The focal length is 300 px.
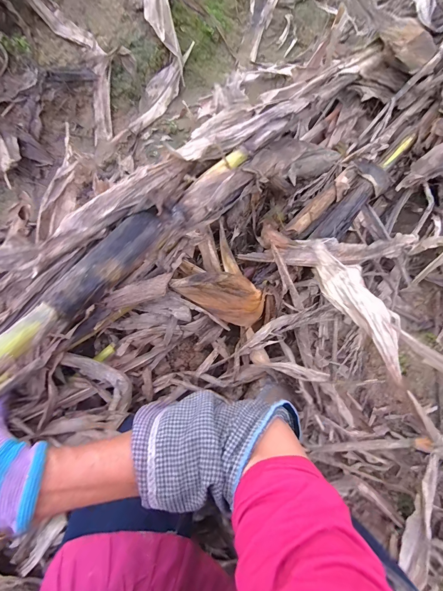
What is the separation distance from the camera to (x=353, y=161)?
644mm

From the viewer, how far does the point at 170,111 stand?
938 mm

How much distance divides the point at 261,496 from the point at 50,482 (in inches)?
6.42

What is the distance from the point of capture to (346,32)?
97.3 centimetres

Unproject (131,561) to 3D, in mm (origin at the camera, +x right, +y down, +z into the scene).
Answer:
(-101, 300, 341)

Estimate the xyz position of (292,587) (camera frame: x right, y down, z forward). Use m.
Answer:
(0.039, 0.158, 0.164)

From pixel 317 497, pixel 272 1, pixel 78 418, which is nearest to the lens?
pixel 317 497

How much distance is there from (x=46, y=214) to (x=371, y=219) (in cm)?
61.5

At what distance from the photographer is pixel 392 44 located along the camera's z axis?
1.982ft

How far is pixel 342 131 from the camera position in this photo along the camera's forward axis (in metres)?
0.663

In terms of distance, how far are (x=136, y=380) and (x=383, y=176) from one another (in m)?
0.625

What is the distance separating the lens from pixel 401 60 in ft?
2.073

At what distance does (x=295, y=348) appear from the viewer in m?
0.630

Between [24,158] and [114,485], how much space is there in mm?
939

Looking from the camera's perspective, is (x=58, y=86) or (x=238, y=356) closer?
(x=238, y=356)

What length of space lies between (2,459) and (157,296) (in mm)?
330

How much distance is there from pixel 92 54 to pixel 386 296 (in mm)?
998

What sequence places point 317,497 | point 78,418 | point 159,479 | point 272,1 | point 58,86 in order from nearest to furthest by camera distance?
1. point 317,497
2. point 159,479
3. point 78,418
4. point 58,86
5. point 272,1

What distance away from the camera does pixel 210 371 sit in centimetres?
59.5

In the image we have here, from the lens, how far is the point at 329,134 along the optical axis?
670 millimetres

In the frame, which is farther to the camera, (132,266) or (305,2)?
(305,2)

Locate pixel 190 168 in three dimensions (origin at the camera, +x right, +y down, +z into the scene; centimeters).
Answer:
(-4.1, -17.1, 40.7)
